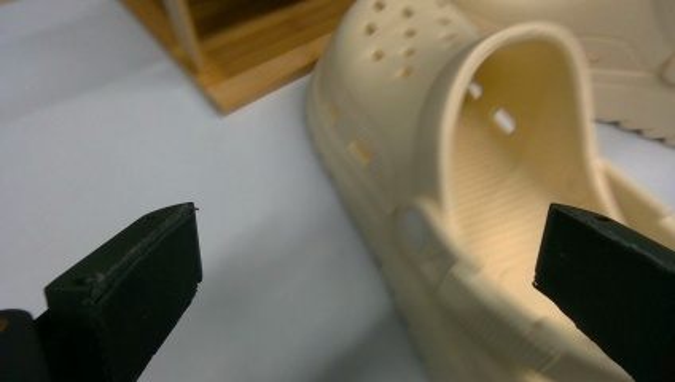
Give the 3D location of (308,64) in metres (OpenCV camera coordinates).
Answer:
(-0.022, -0.094, 0.254)

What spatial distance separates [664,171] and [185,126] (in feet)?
1.05

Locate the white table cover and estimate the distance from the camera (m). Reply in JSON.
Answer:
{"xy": [120, 120], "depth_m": 0.226}

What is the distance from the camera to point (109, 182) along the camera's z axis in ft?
0.66

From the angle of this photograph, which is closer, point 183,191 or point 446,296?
point 446,296

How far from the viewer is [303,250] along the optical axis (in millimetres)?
188

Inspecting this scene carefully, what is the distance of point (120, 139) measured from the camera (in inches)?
8.58

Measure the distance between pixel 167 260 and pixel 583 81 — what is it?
0.538 feet

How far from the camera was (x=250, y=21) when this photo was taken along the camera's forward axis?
0.921ft

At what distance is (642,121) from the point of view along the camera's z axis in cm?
23.5

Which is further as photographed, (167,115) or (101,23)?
(101,23)

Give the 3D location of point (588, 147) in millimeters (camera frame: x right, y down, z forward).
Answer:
(107, -19, 146)

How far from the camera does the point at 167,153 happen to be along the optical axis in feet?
0.70

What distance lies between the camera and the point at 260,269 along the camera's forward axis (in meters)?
0.18

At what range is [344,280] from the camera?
0.593 feet

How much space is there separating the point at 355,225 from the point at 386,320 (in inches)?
2.11

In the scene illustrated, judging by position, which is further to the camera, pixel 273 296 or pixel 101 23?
pixel 101 23

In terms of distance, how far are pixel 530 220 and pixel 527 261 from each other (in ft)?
0.07
